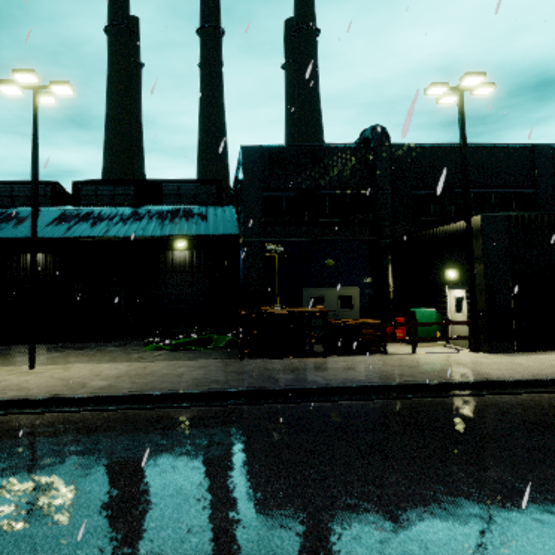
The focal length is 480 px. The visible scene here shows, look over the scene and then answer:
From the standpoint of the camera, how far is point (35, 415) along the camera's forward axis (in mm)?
10876

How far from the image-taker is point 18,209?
29916mm

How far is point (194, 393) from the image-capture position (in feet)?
39.0

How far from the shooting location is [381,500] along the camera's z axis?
260 inches

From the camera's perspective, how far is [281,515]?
617cm

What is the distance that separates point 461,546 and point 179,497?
3506 millimetres

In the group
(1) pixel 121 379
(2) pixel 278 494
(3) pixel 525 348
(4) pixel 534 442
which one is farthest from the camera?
(3) pixel 525 348

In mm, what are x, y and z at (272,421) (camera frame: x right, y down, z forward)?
(-160, 3004, 10324)

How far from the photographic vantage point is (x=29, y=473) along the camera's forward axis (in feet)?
24.5

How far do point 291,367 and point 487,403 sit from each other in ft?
18.8

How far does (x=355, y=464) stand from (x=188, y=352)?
43.8 ft

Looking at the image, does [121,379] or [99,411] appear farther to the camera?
[121,379]

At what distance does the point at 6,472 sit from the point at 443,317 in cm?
1791

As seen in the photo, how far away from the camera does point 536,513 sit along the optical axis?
6.28m

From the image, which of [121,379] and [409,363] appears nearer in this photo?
[121,379]

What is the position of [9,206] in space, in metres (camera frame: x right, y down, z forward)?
(-19.34, -5.13, 32.70)

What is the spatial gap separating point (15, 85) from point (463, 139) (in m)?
16.1

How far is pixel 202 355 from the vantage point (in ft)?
63.4

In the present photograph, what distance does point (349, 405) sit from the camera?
38.3ft

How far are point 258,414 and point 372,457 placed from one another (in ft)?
11.0

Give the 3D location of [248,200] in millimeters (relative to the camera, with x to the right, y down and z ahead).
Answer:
(-1603, -4053, 24558)

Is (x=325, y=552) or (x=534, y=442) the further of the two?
(x=534, y=442)

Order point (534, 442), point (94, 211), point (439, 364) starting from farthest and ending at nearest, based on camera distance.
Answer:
point (94, 211), point (439, 364), point (534, 442)
